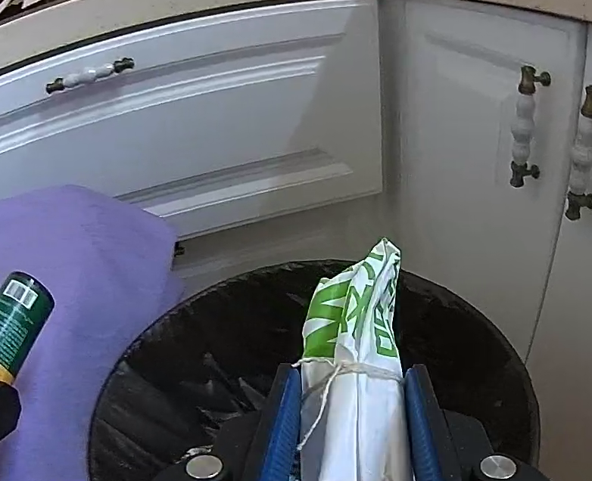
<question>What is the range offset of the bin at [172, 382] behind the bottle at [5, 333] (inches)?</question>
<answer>7.0</answer>
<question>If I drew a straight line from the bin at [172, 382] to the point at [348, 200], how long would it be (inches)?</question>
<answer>19.9</answer>
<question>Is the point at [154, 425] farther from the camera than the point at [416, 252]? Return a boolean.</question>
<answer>False</answer>
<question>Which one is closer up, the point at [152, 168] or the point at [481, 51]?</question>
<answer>point at [481, 51]</answer>
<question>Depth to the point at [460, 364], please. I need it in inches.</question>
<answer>11.7</answer>
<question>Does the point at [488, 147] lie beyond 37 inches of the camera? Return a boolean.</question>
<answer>False</answer>
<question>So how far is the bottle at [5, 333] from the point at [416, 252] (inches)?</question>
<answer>25.9</answer>
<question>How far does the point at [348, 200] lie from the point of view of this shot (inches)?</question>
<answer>30.1</answer>
